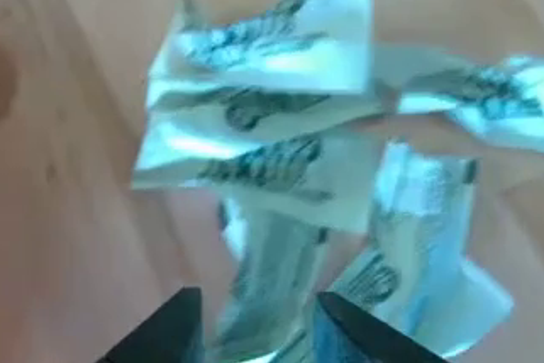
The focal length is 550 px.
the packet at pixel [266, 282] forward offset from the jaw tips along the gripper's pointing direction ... 2.4 cm
